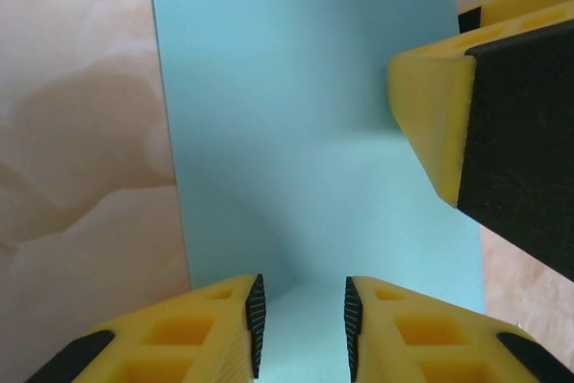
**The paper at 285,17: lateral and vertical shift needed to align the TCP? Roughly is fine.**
Left by 5 millimeters; up by 61 millimeters.

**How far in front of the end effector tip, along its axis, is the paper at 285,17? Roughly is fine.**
~34 millimeters.

